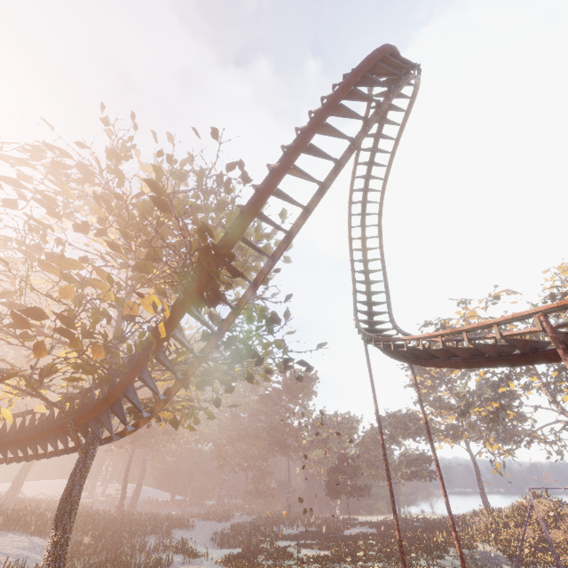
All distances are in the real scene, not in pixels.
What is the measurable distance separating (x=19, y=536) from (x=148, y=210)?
3113 cm

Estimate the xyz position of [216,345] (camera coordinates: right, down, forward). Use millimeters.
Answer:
(-2122, 1928, 8875)

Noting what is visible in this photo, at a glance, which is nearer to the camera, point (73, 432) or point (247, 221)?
point (247, 221)

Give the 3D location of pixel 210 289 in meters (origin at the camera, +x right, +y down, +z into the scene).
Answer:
(-2.19, 0.17, 8.48)

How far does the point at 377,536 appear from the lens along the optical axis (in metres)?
32.9

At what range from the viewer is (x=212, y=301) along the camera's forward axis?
891 centimetres

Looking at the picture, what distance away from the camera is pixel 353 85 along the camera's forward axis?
9.40m

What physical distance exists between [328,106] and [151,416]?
11.5 m

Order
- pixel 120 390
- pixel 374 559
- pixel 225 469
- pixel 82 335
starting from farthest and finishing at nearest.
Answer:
1. pixel 225 469
2. pixel 374 559
3. pixel 120 390
4. pixel 82 335

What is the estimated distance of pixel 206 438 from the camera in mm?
70875

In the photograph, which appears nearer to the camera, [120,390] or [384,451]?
[120,390]

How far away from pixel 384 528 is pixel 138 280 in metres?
48.4

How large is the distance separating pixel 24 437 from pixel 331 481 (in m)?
44.0

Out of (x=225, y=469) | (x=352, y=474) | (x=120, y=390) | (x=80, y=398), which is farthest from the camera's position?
(x=225, y=469)

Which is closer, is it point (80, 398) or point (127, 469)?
point (80, 398)

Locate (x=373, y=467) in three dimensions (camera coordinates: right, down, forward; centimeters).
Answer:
(1726, 3547, 5497)

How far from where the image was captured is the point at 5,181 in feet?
25.7

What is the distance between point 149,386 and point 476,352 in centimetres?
1050

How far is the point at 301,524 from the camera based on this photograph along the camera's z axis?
4350 cm

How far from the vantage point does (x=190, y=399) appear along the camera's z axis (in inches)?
628

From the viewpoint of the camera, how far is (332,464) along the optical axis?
61.9 metres

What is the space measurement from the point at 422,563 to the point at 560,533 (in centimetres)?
2058

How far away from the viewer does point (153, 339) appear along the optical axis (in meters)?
7.72
